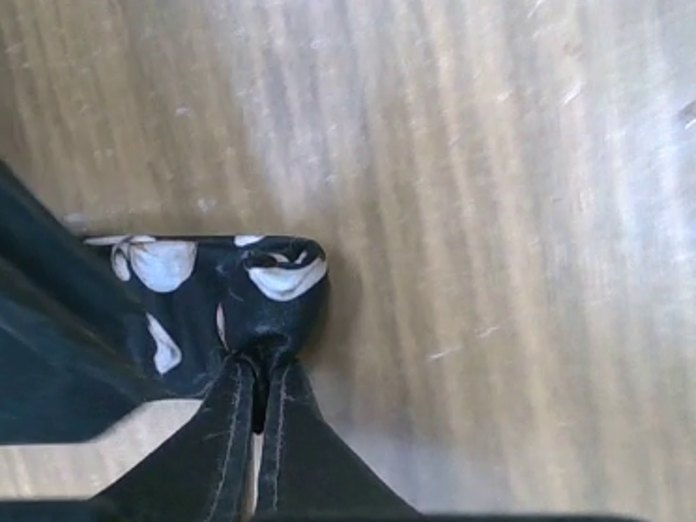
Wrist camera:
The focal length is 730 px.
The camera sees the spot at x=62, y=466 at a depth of 17.6 centimeters.
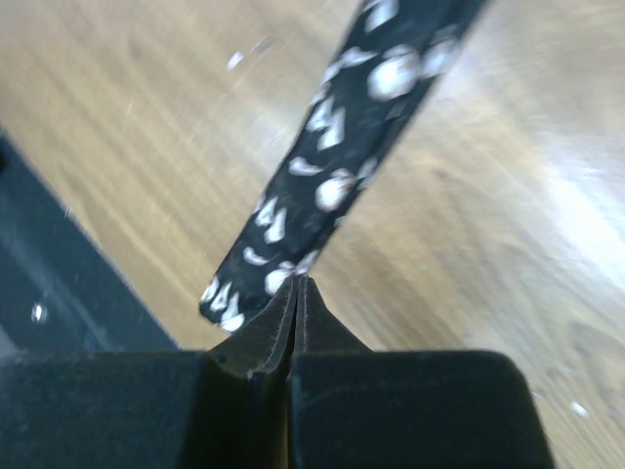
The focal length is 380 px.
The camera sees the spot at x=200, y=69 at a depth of 19.6 centimeters.
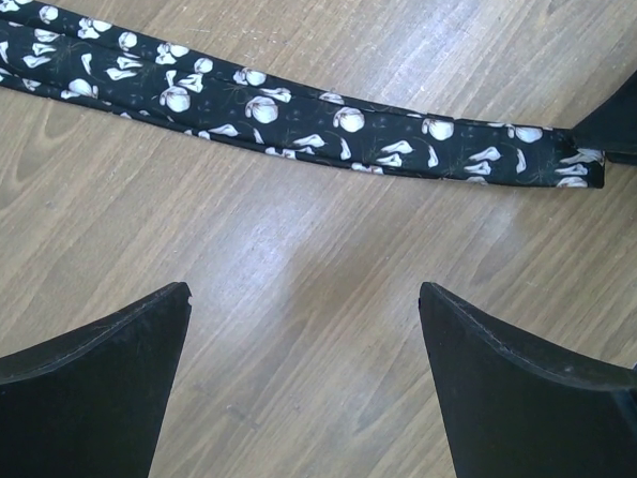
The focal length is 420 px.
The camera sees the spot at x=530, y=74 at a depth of 26.1 centimeters.
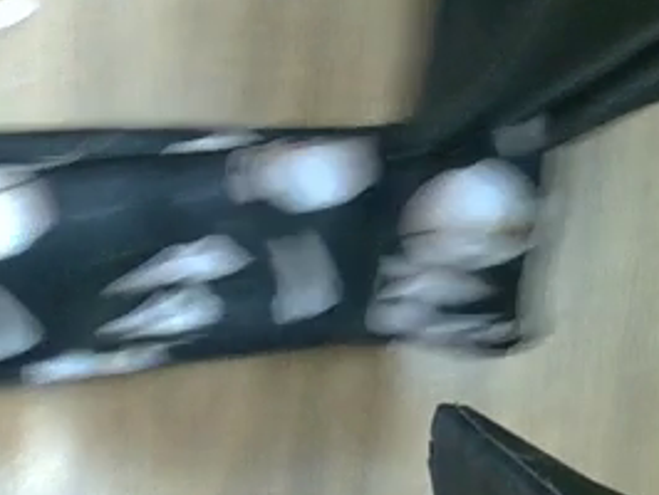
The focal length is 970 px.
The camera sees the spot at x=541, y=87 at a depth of 13.1 centimeters.
